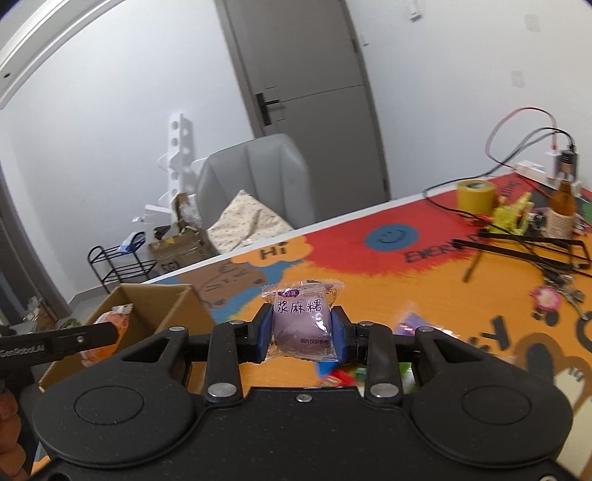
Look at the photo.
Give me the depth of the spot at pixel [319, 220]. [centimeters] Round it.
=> 106 cm.
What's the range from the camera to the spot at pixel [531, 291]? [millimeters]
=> 263 mm.
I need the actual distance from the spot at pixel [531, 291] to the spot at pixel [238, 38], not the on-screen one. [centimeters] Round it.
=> 205 cm.
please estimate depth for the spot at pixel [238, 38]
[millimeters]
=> 1482 mm.
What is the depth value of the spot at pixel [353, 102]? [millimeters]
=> 1796 mm.
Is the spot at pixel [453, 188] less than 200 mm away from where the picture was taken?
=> No.
